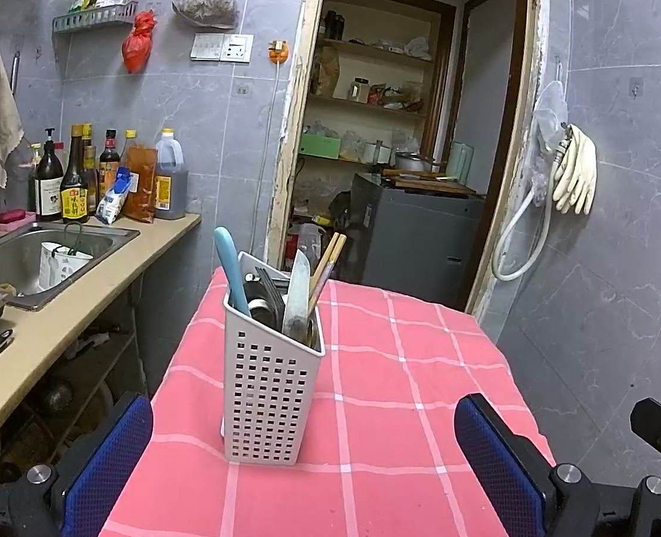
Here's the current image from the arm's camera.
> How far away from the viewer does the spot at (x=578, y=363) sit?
approximately 0.78 meters
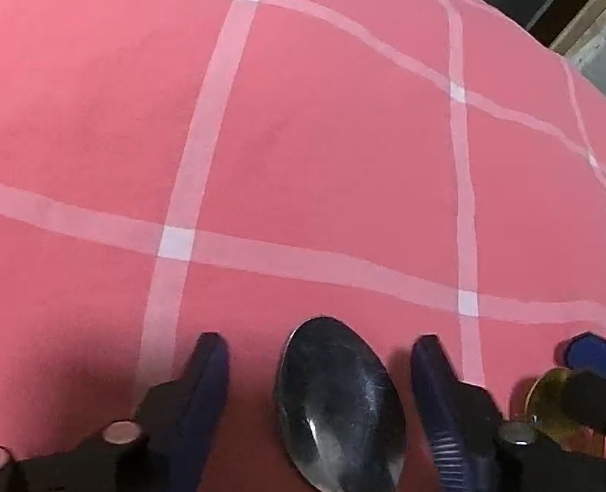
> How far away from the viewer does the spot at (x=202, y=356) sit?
approximately 0.11 meters
